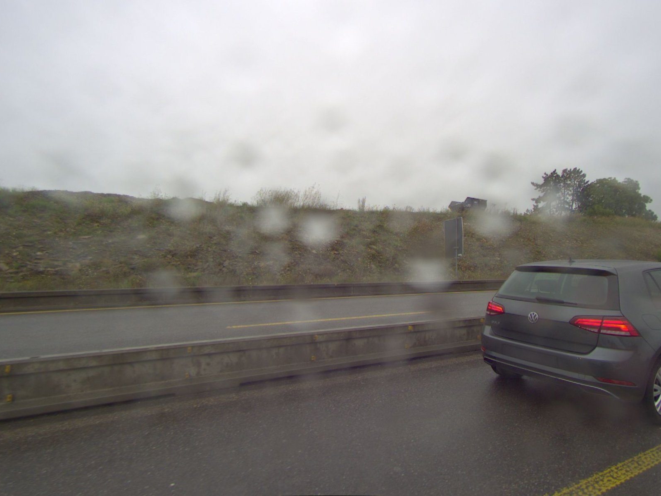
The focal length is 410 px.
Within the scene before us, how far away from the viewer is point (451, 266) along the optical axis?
85.4ft

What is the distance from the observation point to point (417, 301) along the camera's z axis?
11.7m

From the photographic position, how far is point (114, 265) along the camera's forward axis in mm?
16600

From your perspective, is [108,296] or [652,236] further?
[652,236]

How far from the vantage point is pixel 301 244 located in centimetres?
2298

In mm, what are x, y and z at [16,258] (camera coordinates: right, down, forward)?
(-12133, 386, 15837)

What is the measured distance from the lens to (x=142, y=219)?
20.4 m

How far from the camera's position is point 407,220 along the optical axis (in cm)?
3147

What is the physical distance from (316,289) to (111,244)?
1015 centimetres

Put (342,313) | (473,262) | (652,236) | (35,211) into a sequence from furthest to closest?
(652,236) → (473,262) → (35,211) → (342,313)

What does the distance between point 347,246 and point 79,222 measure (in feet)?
45.0

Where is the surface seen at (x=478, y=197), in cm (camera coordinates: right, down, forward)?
(1489, -484, 4078)

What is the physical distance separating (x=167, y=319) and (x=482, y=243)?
88.8ft

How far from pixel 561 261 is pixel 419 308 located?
27160 millimetres

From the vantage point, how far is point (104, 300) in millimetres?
10493

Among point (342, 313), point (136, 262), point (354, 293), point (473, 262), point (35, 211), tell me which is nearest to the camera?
point (342, 313)

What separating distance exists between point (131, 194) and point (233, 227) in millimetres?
6360

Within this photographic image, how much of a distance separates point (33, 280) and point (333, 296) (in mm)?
10215

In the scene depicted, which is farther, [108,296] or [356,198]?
[356,198]

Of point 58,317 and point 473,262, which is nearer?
point 58,317

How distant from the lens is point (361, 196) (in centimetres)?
3228

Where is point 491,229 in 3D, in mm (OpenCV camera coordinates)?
(13751, -1544, 34576)

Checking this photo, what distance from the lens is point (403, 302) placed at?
11.7m
